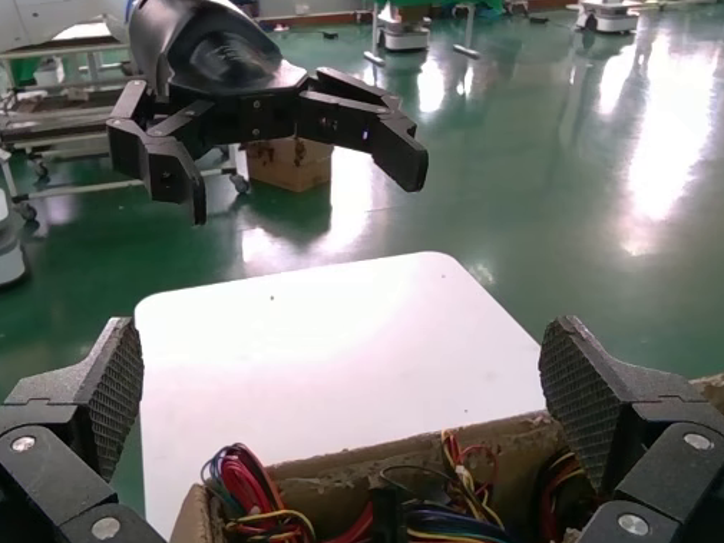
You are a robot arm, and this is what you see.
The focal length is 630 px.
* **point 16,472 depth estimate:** 3.4 inches.
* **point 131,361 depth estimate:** 5.3 inches.
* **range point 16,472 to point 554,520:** 16.2 inches.
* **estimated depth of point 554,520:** 16.9 inches.
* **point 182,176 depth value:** 11.6 inches.
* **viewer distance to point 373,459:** 14.9 inches.
